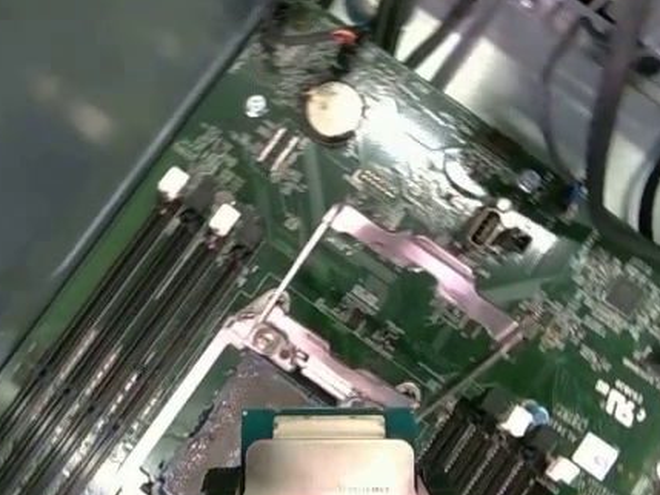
Report the depth value at the spot at 102,180.
(a) 4 centimetres (b) 6 centimetres (c) 18 centimetres (d) 11 centimetres
-> c
The spot at 417,391 and the spot at 40,20: which is further from the camera?
(a) the spot at 417,391 (b) the spot at 40,20
-> a
Estimate depth: the spot at 259,66.
(a) 22 centimetres (b) 86 centimetres (c) 54 centimetres (d) 34 centimetres
-> a
I need to know if the spot at 357,16 is closer than 10 centimetres to the camera.
(a) Yes (b) No
-> b
